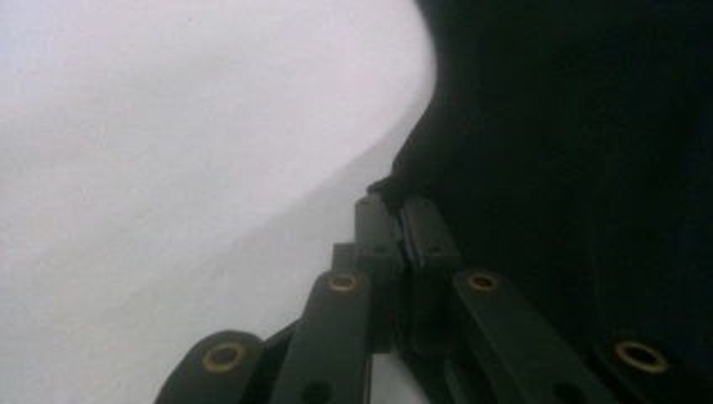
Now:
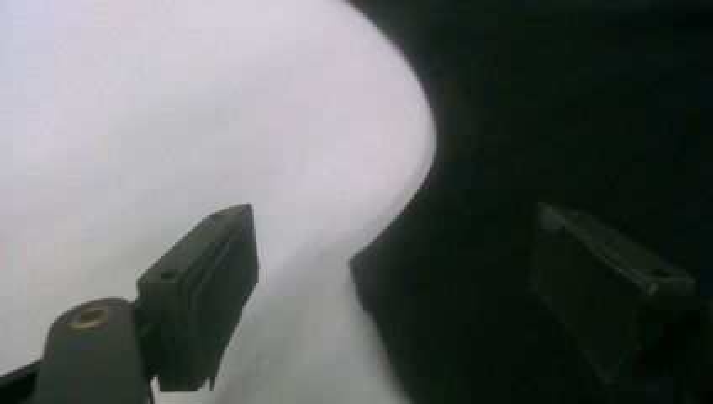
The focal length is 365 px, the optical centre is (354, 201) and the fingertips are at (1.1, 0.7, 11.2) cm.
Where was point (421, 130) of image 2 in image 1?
[415, 59]
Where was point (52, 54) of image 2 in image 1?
out of view
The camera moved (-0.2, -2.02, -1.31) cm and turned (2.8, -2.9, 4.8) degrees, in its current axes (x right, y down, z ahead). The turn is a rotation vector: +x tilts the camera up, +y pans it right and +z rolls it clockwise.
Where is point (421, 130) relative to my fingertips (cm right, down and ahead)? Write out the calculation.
In image 1: (415, 59)
Lens distortion: small
Without the rotation = (415, 59) rotated by (-2.8, 2.9, -4.8) degrees = (422, 73)
Disparity in y = 73 - 130 = -57 px
Pixels from centre = 73 - 201 = -128 px
Depth = (focal length * move down - pixels from centre * move ahead) / disparity = (365 * (-2.02) - (-128) * (-1.31)) / (-57) = (-737.3 - 167.68) / (-57) = -904.98 / (-57) = 15.9 cm
Right of the camera = (x - centre x) * depth / focal length = (421 - 354) * 15.9 / 365 = 2.9 cm
Down from the camera = (y - centre y) * depth / focal length = (130 - 201) * 15.9 / 365 = -3.1 cm
From the fingertips = (right, down, depth) - fingertips = (2.9, -3.1, 15.9) - (1.1, 0.7, 11.2) = (1.8, -3.8, 4.7) cm
Would closing now pinch that exact spot? no
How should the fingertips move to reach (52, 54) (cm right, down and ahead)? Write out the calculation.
In image 1: out of view, so can't triangulate
Depth: about 15.5 cm
Right of the camera: about -13.0 cm
Down from the camera: about -6.3 cm
From the fingertips = (right, down, depth) - fingertips = (-13.0, -6.3, 15.5) - (1.1, 0.7, 11.2) = (-14.1, -7.0, 4.3) cm
Would closing now pinch that exact spot? no
